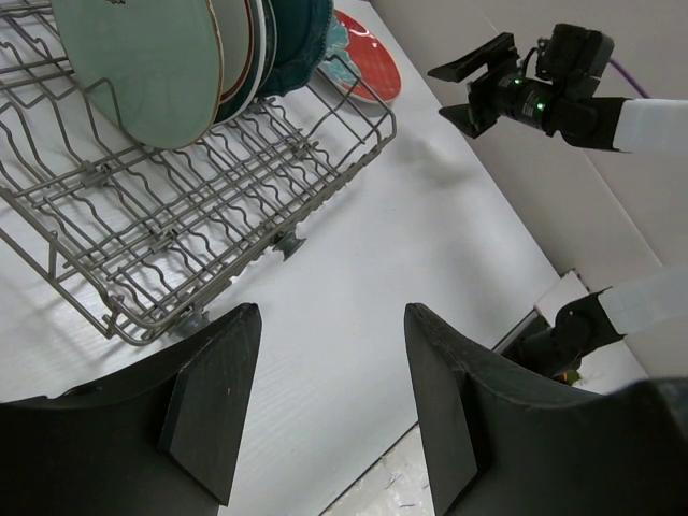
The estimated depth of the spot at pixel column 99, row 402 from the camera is 6 centimetres.
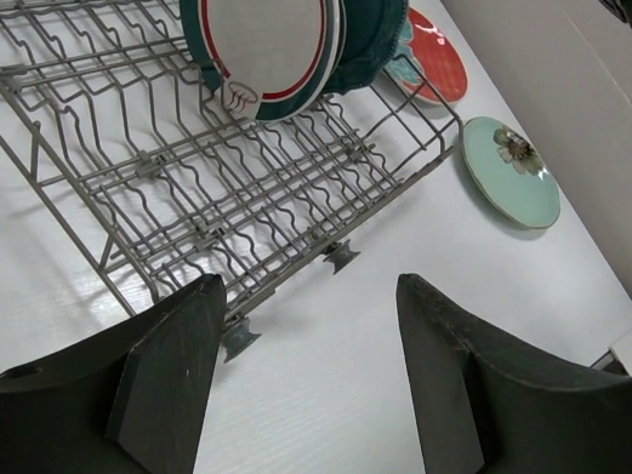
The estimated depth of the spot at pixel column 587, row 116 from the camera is 79 centimetres.
